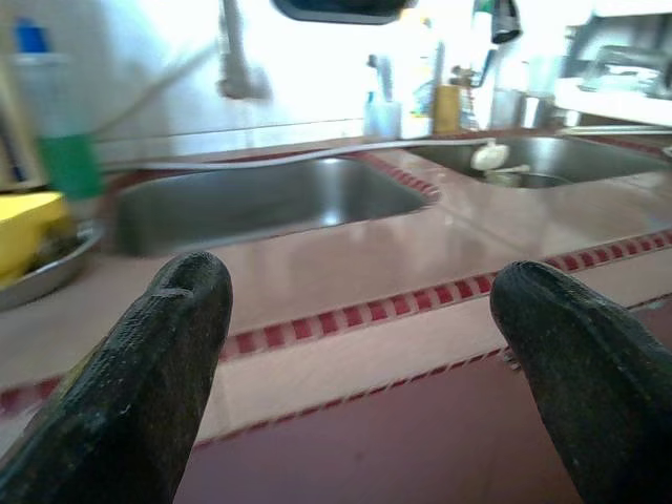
What's the camera's distance to the point at column 622, row 252? Tell me briefly.
39.3 cm or so.

Tell me the distance from the camera to the point at column 628, row 433. Tell me briefly.
Somewhere near 6.1 cm.

What's the depth to the point at column 399, row 358? Tell me briefly.
Maybe 33.3 cm.

How far is the point at column 399, row 358 to the point at column 497, row 208? Tell me briefly.
I get 24.7 cm.

Which one is farther, camera-wise: the point at column 165, row 158 or the point at column 420, row 338? Tell me briefly.
The point at column 165, row 158.

How far does the point at column 497, row 208 lie from the point of view of this shot? Tell me briefly.
That's 48.8 cm.

Compute the depth of the point at column 250, row 85 in camera coordinates. Tell me briefly.
It's roughly 74.2 cm from the lens.

Please determine how far apart the point at column 622, row 252 and the point at column 250, row 85 are. Tell me briefly.
Roughly 62.4 cm in a straight line.

